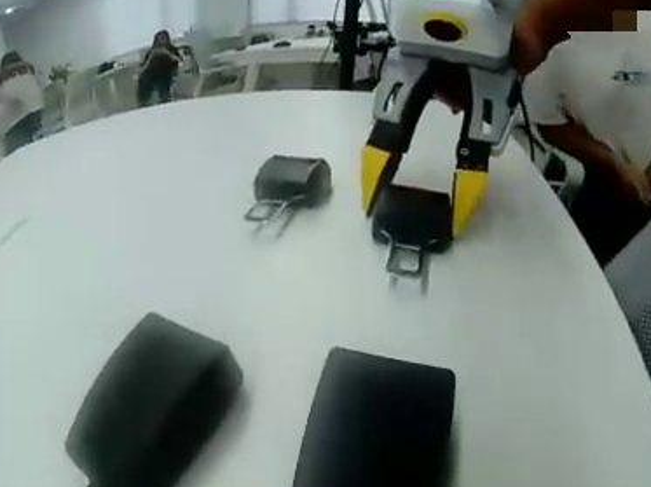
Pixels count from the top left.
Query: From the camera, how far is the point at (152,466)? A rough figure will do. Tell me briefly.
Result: That's 0.11 m.
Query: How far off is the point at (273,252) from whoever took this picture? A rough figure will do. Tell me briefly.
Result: About 0.23 m.
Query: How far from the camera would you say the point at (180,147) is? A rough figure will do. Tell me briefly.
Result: Approximately 0.42 m.
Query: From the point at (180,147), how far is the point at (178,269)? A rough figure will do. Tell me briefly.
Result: My estimate is 0.26 m.
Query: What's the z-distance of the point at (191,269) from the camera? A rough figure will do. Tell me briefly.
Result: That's 0.22 m.
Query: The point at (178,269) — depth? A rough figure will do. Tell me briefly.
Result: Maybe 0.22 m.
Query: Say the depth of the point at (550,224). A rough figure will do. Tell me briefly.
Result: Around 0.27 m.
